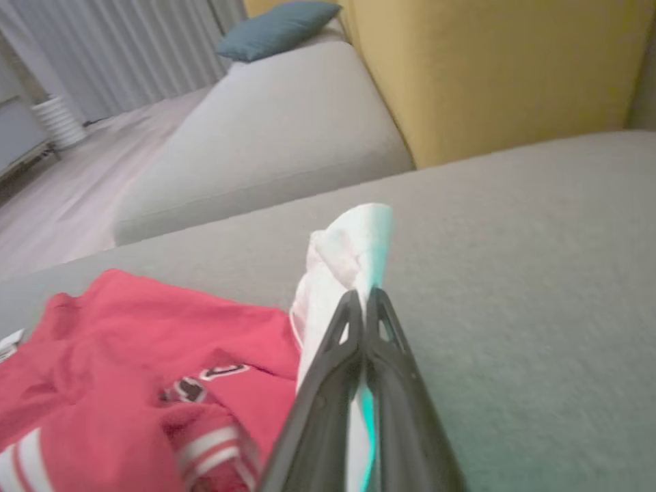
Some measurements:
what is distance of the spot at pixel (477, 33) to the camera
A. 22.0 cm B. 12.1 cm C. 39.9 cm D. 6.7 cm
C
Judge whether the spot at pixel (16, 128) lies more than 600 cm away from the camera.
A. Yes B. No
B
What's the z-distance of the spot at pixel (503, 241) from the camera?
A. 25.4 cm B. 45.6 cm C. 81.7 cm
A
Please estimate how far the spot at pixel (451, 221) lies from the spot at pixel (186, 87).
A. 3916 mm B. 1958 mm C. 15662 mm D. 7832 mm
A
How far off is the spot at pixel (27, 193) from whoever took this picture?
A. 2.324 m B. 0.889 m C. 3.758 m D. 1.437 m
A
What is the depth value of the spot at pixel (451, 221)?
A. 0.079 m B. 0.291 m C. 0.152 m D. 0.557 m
B
